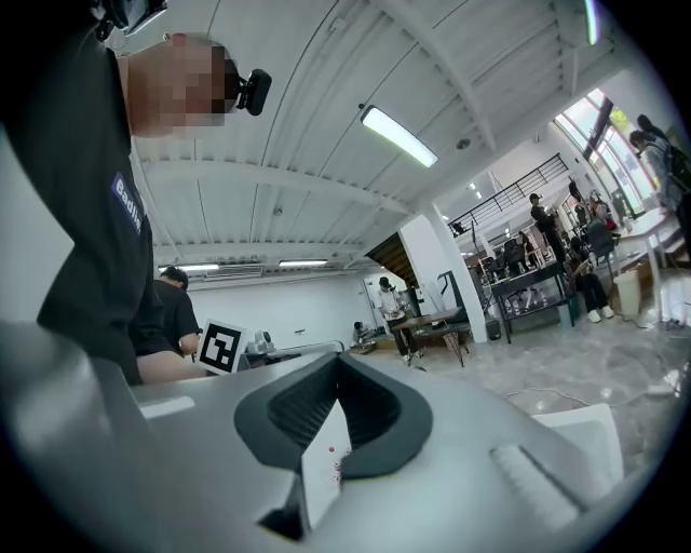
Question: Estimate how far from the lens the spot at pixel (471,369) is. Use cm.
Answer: 155.0 cm

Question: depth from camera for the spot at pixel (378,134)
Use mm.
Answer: 1551 mm

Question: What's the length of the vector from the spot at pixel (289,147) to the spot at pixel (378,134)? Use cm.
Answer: 103.0 cm

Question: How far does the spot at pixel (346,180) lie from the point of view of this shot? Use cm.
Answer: 220.9 cm

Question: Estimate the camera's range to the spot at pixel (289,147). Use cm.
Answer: 148.0 cm

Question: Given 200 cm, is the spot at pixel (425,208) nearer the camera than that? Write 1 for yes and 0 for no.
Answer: 0

